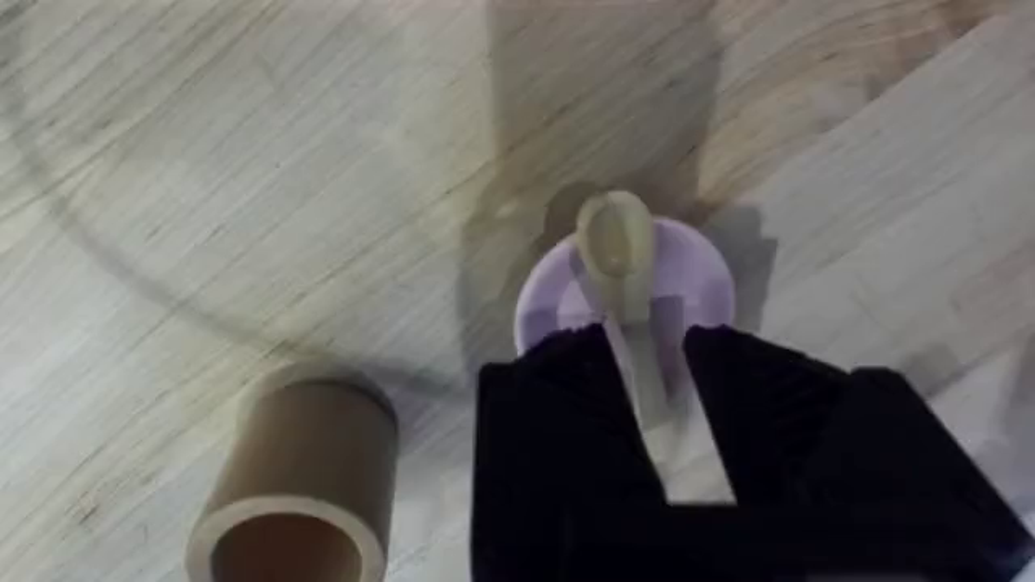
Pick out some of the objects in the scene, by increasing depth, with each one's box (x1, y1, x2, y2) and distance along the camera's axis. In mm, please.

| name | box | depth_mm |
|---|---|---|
| brown cup | [186, 365, 398, 582] | 168 |
| purple bowl | [514, 218, 734, 388] | 209 |

